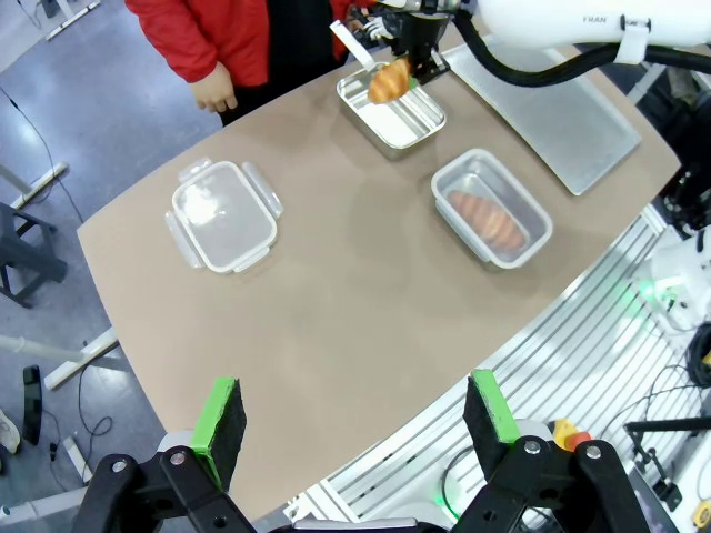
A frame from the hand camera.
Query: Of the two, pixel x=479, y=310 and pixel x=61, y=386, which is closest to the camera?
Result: pixel x=479, y=310
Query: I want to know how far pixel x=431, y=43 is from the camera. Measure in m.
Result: 0.46 metres
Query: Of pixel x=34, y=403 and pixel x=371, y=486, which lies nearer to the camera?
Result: pixel x=371, y=486
